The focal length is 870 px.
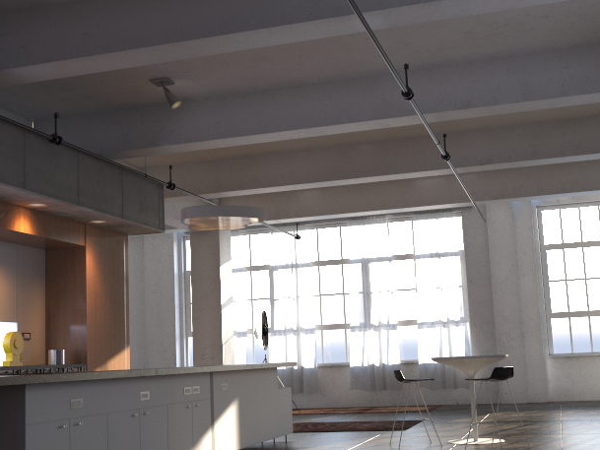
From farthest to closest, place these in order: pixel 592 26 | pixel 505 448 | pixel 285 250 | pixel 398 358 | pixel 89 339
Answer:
1. pixel 285 250
2. pixel 398 358
3. pixel 89 339
4. pixel 505 448
5. pixel 592 26

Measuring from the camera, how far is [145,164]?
42.8 feet

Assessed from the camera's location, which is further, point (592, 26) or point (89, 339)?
point (89, 339)

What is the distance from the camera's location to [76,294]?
10.3m

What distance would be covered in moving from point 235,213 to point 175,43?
139 inches

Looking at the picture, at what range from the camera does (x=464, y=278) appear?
17307mm

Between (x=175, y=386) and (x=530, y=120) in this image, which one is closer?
(x=175, y=386)

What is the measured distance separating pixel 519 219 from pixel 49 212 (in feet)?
33.6

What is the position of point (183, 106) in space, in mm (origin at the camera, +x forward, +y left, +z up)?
(9954, 1331, 1350)

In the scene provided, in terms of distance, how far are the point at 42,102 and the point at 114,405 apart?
15.0 feet

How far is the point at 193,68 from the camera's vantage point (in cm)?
889

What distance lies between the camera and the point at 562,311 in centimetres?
1687

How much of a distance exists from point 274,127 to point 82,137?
239cm

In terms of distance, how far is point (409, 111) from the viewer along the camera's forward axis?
9197mm

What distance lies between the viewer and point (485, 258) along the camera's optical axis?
56.2 feet

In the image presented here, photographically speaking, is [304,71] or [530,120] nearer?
[304,71]

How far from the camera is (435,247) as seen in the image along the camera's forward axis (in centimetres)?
1746

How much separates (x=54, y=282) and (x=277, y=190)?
3.77 m

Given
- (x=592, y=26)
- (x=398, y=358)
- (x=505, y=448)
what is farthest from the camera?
(x=398, y=358)

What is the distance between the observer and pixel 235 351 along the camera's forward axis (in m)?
18.3

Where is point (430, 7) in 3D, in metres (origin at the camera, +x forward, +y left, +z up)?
(6.34, -0.94, 1.57)

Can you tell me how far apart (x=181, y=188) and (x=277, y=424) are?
14.3ft

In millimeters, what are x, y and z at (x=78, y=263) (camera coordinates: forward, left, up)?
(10368, 2647, -460)
